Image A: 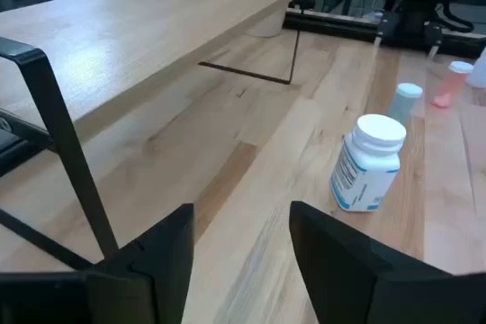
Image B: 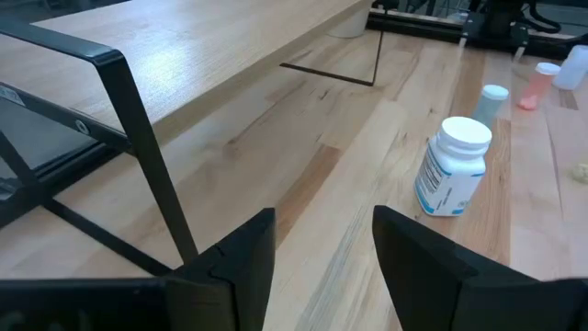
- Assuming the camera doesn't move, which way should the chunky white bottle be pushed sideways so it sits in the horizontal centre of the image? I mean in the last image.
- left
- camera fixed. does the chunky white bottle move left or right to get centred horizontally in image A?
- left
